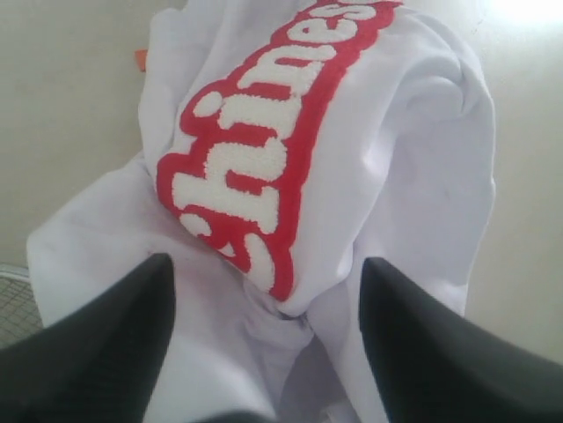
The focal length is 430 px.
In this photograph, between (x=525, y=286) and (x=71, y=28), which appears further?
(x=525, y=286)

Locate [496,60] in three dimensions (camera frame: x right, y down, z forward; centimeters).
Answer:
(20.9, -12.7, 42.3)

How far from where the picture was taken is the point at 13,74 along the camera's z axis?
270mm

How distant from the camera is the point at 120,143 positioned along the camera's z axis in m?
0.281

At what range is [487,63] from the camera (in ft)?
1.373

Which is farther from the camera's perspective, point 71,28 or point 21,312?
point 71,28

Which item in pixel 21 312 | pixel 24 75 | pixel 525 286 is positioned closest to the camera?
pixel 21 312

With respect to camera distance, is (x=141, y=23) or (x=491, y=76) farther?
(x=491, y=76)

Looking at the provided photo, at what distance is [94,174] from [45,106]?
0.171ft

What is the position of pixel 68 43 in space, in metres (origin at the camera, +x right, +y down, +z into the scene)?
(-0.138, -0.096, 0.285)

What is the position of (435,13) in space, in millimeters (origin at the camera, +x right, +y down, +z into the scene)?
(145, -167, 410)

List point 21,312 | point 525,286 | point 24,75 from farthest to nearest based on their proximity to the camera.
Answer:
point 525,286
point 24,75
point 21,312

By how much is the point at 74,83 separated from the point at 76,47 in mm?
26

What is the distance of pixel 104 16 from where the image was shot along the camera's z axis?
296 millimetres

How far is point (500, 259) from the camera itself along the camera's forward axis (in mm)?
372

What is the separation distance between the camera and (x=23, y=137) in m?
0.263

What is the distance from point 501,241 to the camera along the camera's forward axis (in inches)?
14.83

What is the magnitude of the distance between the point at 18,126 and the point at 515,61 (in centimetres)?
43.5

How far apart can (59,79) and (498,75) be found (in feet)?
1.246

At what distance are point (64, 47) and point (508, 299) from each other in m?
0.388

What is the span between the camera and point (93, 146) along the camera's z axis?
275mm

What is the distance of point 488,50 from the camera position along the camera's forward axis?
0.422 metres

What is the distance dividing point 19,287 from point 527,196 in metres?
0.402
